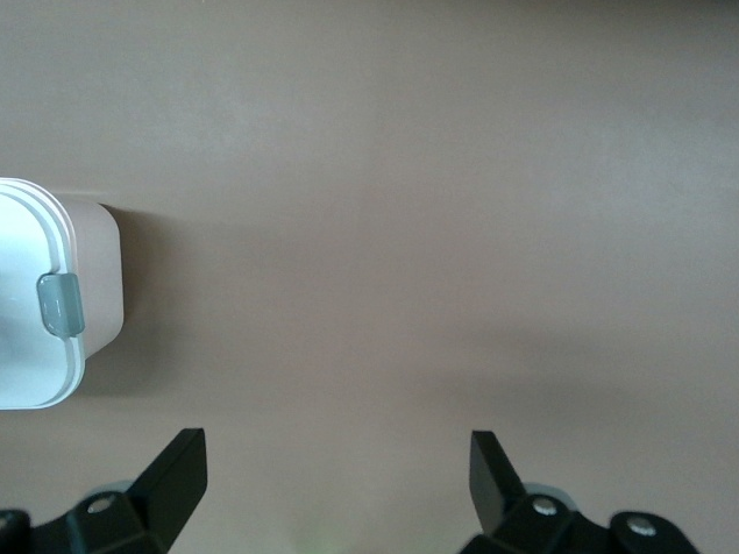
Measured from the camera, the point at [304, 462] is 647 millimetres away.
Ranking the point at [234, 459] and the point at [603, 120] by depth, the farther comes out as the point at [234, 459].
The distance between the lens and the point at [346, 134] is 568 millimetres.
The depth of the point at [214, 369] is 626 millimetres.
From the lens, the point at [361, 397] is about 628 millimetres away.
